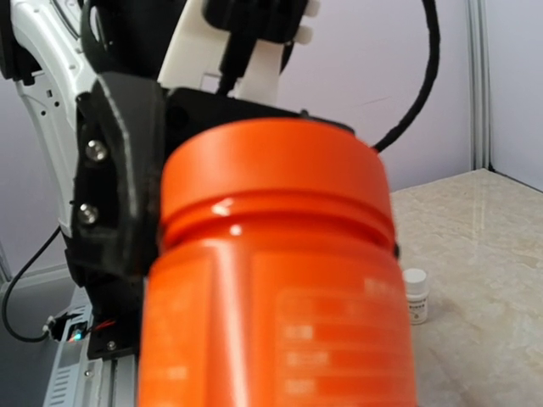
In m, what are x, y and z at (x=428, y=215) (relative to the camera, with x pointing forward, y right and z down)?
(0.719, 0.278, 0.021)

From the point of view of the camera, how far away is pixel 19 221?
727 millimetres

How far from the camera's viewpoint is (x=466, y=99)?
87.7cm

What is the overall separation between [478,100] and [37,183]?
0.896 meters

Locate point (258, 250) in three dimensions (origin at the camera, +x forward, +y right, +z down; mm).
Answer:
(63, -1, 7)

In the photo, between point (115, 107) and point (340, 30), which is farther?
point (340, 30)

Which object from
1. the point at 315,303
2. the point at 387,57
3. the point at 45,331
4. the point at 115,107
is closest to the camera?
the point at 315,303

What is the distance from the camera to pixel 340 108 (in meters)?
0.810

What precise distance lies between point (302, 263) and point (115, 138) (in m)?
0.066

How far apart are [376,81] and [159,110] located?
76.3cm

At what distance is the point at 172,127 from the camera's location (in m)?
0.143

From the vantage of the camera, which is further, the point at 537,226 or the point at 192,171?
the point at 537,226

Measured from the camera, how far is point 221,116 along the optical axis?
0.148 meters

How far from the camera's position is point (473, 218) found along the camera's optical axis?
0.680 m

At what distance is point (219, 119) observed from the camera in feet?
0.484

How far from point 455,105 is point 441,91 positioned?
50 millimetres

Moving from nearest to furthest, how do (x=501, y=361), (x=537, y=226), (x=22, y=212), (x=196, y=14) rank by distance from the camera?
(x=196, y=14) → (x=501, y=361) → (x=537, y=226) → (x=22, y=212)

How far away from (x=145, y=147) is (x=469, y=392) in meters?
0.398

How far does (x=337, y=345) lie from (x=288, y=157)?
0.031 m

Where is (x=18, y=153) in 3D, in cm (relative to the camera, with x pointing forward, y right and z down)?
(68.9, -43.4, -8.7)

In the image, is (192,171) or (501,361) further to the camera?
(501,361)

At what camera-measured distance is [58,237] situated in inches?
29.55

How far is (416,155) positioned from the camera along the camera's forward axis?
2.922 feet
